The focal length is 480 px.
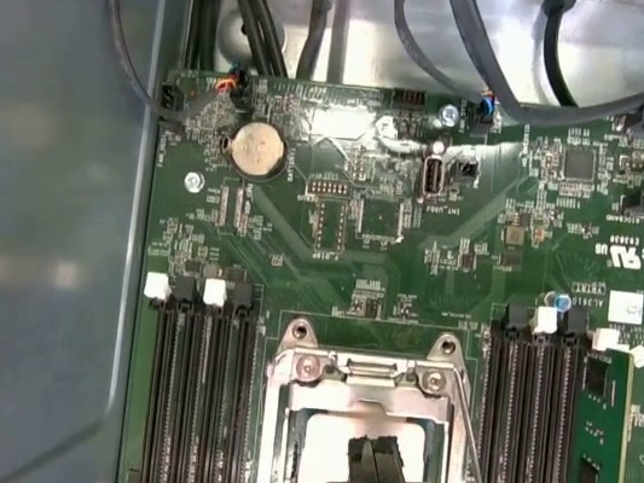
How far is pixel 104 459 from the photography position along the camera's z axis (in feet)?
0.564

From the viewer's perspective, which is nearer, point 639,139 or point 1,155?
point 1,155

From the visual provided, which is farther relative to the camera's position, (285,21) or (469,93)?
(285,21)

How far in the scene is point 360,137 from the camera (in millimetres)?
185

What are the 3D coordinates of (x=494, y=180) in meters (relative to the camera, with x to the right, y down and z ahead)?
(0.066, -0.023, 0.181)

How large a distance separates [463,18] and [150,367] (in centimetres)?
15.7

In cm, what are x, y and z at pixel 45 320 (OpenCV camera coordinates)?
(-7.6, 2.2, 13.3)

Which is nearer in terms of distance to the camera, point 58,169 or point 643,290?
point 58,169

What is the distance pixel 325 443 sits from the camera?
0.169m

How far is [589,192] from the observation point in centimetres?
17.9

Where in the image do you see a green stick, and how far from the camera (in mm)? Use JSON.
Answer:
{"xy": [595, 435], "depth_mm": 155}

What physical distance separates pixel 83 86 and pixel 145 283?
2.90 inches

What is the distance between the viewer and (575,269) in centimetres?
17.7

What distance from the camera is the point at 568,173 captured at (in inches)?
7.07

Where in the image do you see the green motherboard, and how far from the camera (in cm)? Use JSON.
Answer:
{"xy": [442, 254], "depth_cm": 18.0}

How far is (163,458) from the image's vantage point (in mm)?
177

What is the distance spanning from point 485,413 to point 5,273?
0.515 ft

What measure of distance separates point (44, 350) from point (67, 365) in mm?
13

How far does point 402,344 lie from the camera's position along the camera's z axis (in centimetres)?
17.8
